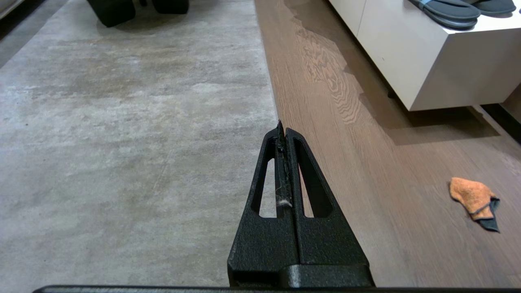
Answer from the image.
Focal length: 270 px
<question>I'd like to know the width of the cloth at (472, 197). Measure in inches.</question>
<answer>Approx. 4.0 in</answer>
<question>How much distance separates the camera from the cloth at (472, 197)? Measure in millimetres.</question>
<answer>Approx. 819 mm</answer>
